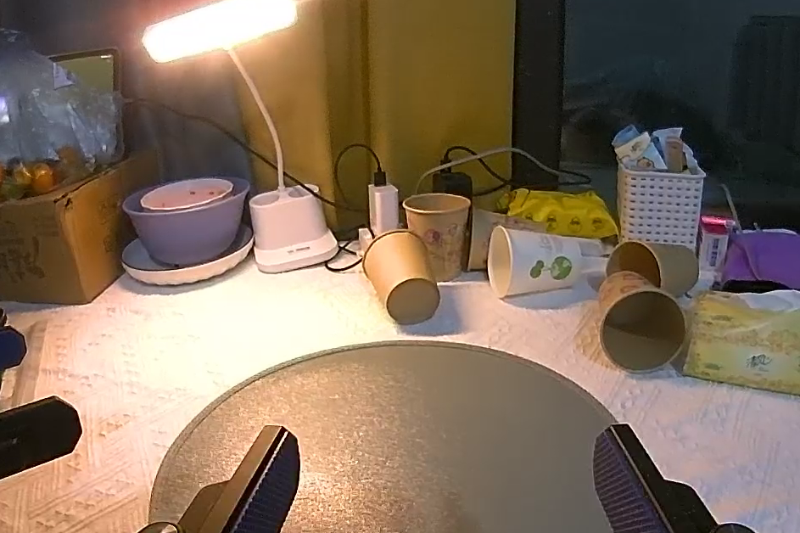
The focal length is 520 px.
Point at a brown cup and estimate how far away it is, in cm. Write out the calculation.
Position in the image: (394, 260)
Opposite edges: (386, 233), (415, 323)
Apparent span = sqrt((415 - 386)^2 + (323 - 233)^2) = 95 px
True span: about 9.4 cm
Distance = focal length * true span / apparent span = 520 * 9.4 / 95 = 51.5 cm
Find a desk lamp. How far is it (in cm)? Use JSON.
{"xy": [294, 238], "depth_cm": 62.3}
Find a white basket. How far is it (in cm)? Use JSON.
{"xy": [657, 203], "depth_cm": 56.2}
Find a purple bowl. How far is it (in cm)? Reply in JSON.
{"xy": [177, 238], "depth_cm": 54.8}
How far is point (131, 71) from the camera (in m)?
0.589
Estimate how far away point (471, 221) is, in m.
0.562
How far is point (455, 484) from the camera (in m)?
0.306
